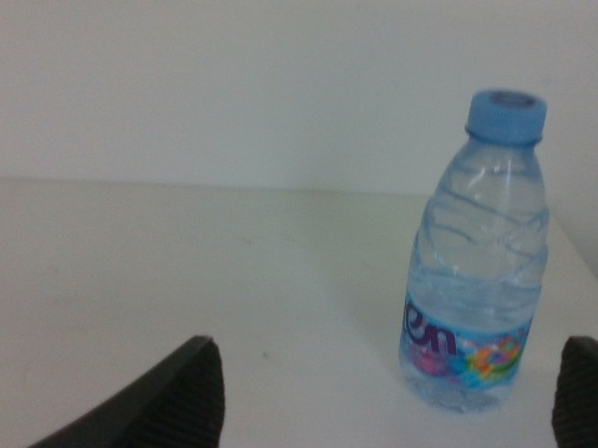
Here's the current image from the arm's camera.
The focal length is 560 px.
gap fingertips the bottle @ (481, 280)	14 cm
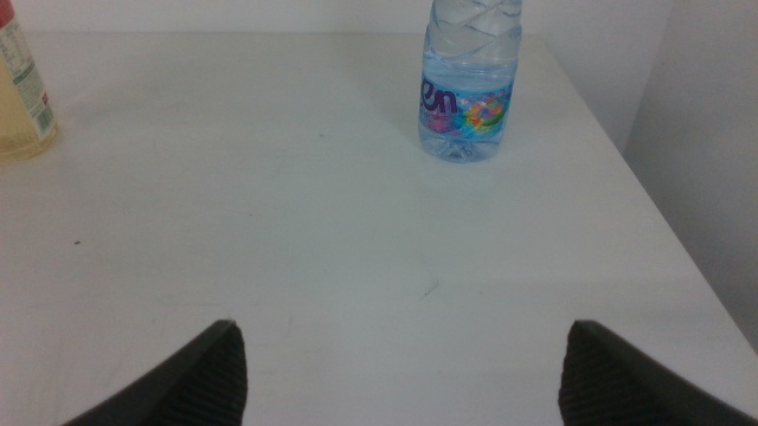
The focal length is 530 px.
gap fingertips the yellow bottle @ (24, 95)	38 cm
